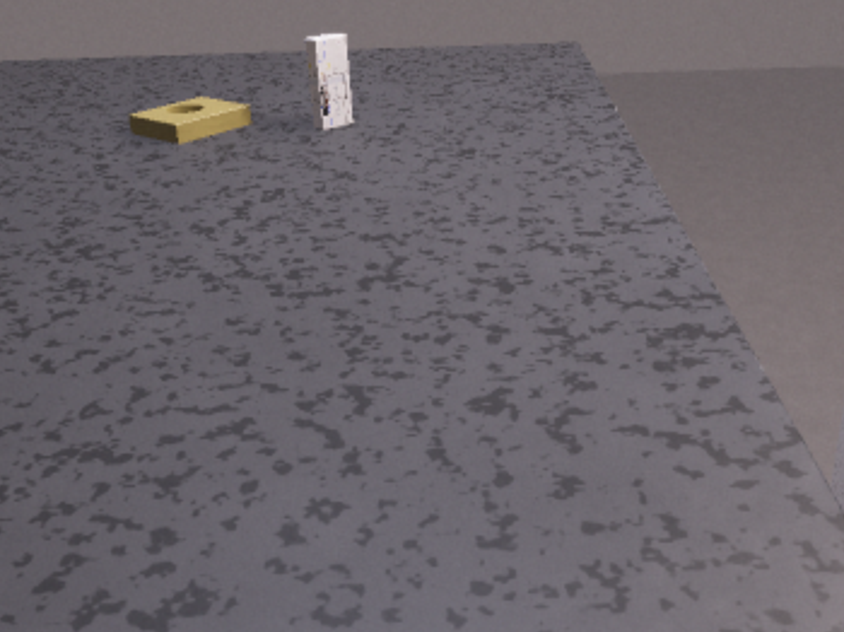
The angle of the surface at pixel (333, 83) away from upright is 0 degrees.
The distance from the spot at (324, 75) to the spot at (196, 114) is 3.6 inches.
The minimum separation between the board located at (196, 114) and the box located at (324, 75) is 1.9 inches.
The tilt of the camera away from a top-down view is 66 degrees.
